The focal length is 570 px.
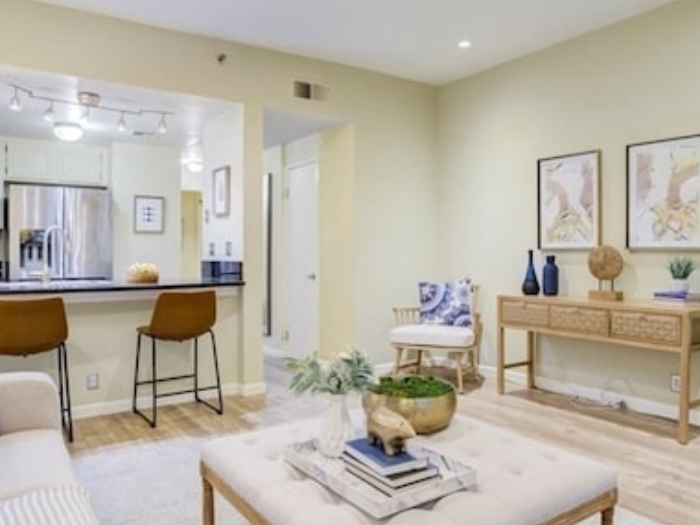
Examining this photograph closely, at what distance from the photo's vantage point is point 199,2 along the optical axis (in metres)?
3.61

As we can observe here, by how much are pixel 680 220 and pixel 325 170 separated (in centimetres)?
304

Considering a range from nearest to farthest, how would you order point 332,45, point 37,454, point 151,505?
point 37,454, point 151,505, point 332,45

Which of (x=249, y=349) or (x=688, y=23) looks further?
(x=249, y=349)

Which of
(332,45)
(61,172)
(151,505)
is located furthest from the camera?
(61,172)

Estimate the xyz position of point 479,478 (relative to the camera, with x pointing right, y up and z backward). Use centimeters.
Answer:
(41, -68, -182)

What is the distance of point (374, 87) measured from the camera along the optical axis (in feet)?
17.0

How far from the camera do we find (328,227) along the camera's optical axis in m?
5.54

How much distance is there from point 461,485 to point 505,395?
2998 millimetres

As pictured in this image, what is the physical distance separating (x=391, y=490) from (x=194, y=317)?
8.42 feet

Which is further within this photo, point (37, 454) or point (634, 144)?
point (634, 144)

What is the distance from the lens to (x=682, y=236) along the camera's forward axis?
12.3 ft

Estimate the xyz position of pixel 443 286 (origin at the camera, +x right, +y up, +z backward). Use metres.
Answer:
(0.82, -0.20, -5.01)

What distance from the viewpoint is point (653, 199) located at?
392cm

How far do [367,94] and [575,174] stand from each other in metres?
1.95

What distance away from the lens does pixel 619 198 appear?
4.14 m

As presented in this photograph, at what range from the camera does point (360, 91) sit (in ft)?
16.7

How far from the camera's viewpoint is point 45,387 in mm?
2384

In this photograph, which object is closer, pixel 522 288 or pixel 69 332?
pixel 69 332

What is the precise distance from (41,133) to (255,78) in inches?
112

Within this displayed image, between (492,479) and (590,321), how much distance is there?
2.43m

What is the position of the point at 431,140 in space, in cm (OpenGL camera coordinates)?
(82, 122, -563)

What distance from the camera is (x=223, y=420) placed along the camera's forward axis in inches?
153
